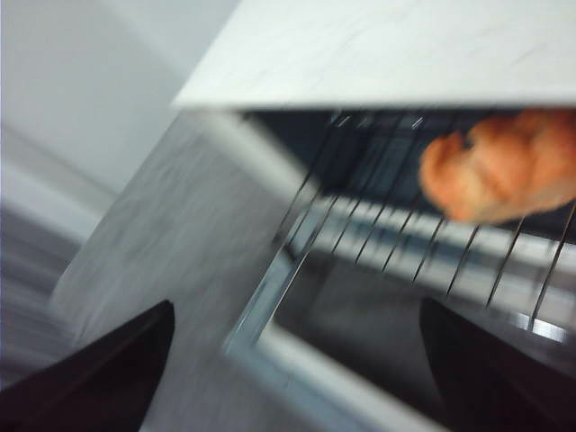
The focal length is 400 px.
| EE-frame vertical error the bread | 1.7 cm up. |
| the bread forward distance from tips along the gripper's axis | 10.0 cm. |
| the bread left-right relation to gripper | Right. |
